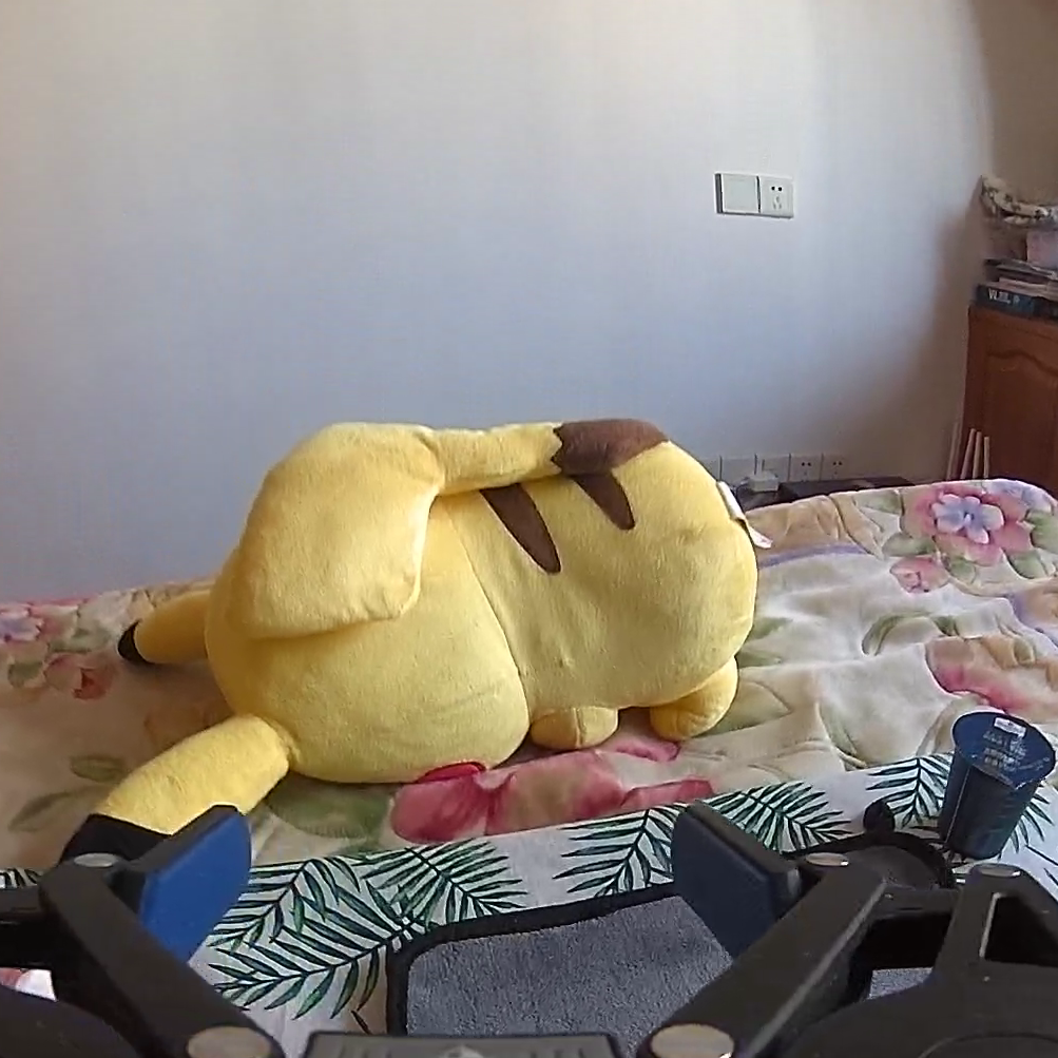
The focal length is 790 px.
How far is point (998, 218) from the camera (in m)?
1.237
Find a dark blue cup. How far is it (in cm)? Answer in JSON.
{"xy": [993, 782], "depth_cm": 33.5}
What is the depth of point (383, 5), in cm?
103.7
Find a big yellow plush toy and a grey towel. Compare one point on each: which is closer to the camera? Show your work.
Big yellow plush toy: at (470, 623), depth ≈ 47.3 cm
Grey towel: at (565, 972), depth ≈ 32.9 cm
Comparison: 32.9 < 47.3
Closer to the camera: grey towel
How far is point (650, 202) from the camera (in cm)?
125.4
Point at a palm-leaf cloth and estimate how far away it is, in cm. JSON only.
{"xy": [376, 898], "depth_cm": 38.8}
